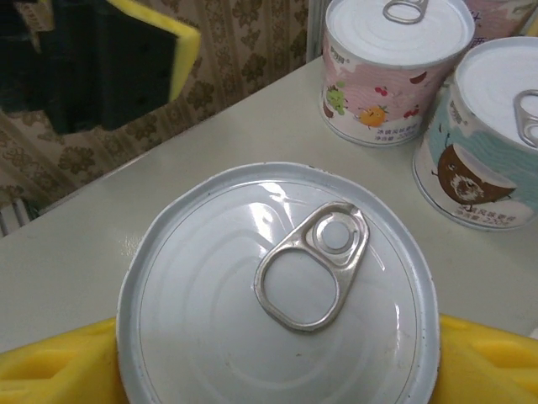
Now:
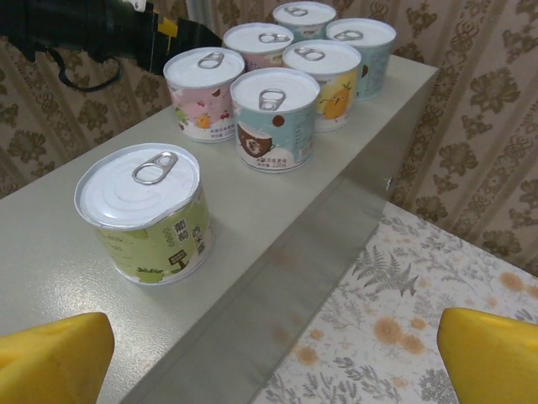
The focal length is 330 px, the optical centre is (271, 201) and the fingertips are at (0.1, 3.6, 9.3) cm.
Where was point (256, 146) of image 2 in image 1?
[474, 191]
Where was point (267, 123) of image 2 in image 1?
[529, 169]
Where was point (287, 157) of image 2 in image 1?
[520, 215]
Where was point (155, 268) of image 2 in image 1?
out of view
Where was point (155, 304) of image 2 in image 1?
out of view
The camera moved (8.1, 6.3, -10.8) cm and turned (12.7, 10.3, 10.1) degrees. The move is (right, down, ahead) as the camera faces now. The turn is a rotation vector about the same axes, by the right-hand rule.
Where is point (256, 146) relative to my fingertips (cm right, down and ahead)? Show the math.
Same point in image 1: (474, 191)
Lens distortion: small
With the camera's turn undone = (474, 191) rotated by (-12.7, -10.3, -10.1) degrees = (403, 234)
Shift in x = 403 - 256 = 147 px
Pixels from centre = 403 - 271 = 132 px
Depth = (focal length × move right - pixels from centre × move ahead) / shift = (330 × 8.1 - 132 × (-10.8)) / 147 = (2673 - (-1425.6)) / 147 = 4098.6 / 147 = 27.9 cm
Right of the camera = (x - centre x) × depth / focal length = (256 - 271) × 27.9 / 330 = -1.3 cm
Down from the camera = (y - centre y) × depth / focal length = (146 - 201) × 27.9 / 330 = -4.7 cm
Offset = (right, down, depth) - fingertips = (-1.3, -4.7, 27.9) - (0.1, 3.6, 9.3) = (-1.4, -8.3, 18.6) cm
Between the fingers? no
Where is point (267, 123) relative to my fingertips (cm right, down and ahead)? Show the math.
Same point in image 1: (529, 169)
Lens distortion: small
With the camera's turn undone = (529, 169) rotated by (-12.7, -10.3, -10.1) degrees = (440, 207)
Shift in x = 440 - 267 = 173 px
Pixels from centre = 440 - 271 = 169 px
Depth = (focal length × move right - pixels from centre × move ahead) / shift = (330 × 8.1 - 169 × (-10.8)) / 173 = (2673 - (-1825.2)) / 173 = 4498.2 / 173 = 26.0 cm
Right of the camera = (x - centre x) × depth / focal length = (267 - 271) × 26.0 / 330 = -0.3 cm
Down from the camera = (y - centre y) × depth / focal length = (123 - 201) × 26.0 / 330 = -6.1 cm
Offset = (right, down, depth) - fingertips = (-0.3, -6.1, 26.0) - (0.1, 3.6, 9.3) = (-0.4, -9.7, 16.7) cm
Between the fingers? no
